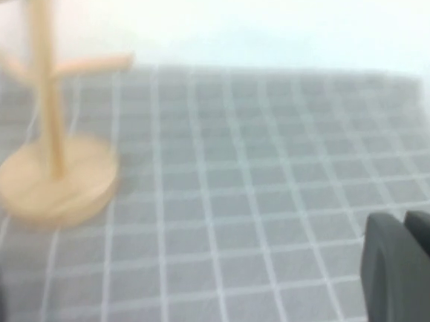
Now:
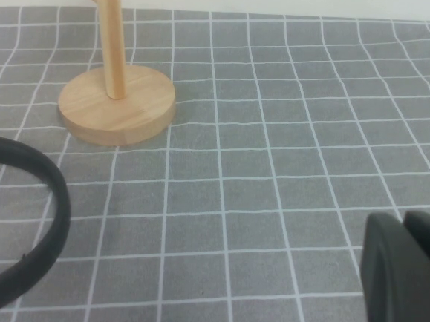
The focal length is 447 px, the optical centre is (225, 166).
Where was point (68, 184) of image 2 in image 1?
[5, 276]
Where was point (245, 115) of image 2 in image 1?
[186, 186]
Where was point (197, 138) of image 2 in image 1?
[139, 214]
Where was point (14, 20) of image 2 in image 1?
out of view
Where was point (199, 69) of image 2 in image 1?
[141, 136]
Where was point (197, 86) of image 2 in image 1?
[139, 155]
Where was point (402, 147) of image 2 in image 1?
[333, 214]
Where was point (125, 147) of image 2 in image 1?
[65, 228]
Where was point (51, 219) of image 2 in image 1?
out of view
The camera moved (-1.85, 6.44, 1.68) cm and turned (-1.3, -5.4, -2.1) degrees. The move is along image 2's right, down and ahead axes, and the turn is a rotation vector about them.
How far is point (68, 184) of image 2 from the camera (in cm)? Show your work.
Same point in image 1: (5, 276)
Lens distortion: small
Without the rotation = (5, 276) rotated by (1.3, 5.4, 2.1) degrees = (53, 254)
Disparity in y = 254 − 184 = 70 px
Pixels from centre = 254 − 166 = 88 px
Depth = (focal length × move down − pixels from centre × move ahead) ÷ disparity = (447 × 6.44 − 88 × 1.68) ÷ 70 = (2878.68 − 147.84) ÷ 70 = 2730.84 ÷ 70 = 39.0 cm
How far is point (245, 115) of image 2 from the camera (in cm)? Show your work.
Same point in image 1: (186, 186)
Lens distortion: small
Without the rotation = (186, 186) rotated by (1.3, 5.4, 2.1) degrees = (228, 175)
Disparity in y = 175 − 115 = 60 px
Pixels from centre = 175 − 166 = 9 px
Depth = (focal length × move down − pixels from centre × move ahead) ÷ disparity = (447 × 6.44 − 9 × 1.68) ÷ 60 = (2878.68 − 15.12) ÷ 60 = 2863.56 ÷ 60 = 47.7 cm
